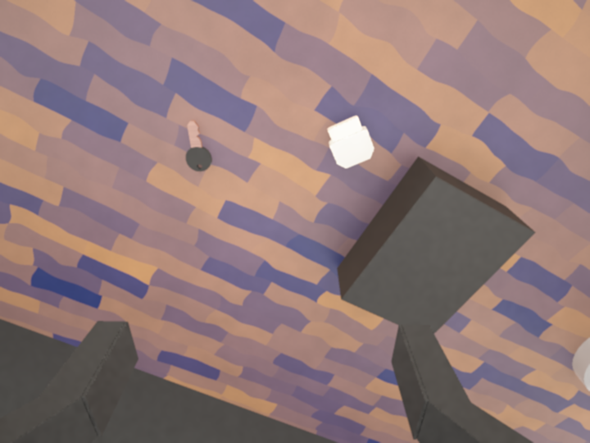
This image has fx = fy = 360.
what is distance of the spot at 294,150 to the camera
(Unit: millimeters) It's 262 millimeters away.
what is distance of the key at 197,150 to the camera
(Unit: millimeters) It's 261 millimeters away.
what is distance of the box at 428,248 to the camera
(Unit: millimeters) It's 249 millimeters away.
